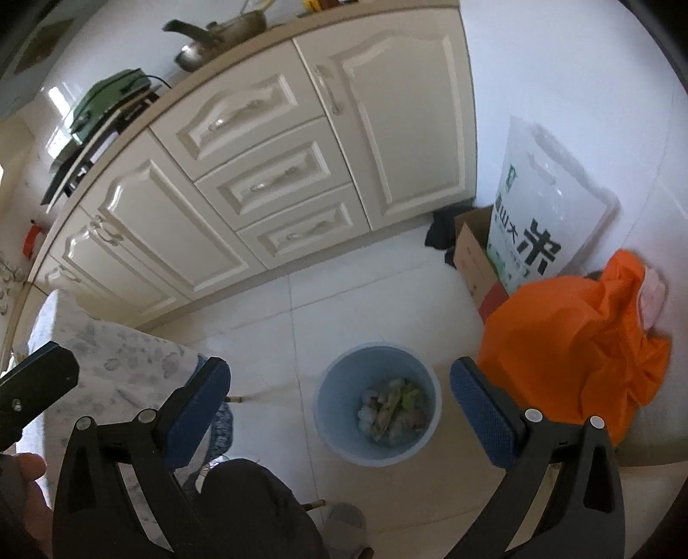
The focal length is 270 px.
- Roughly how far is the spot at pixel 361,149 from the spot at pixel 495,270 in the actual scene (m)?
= 0.469
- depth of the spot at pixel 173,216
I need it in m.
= 0.692
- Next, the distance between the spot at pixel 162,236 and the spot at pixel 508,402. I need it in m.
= 0.949
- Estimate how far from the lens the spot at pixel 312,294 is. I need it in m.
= 0.957
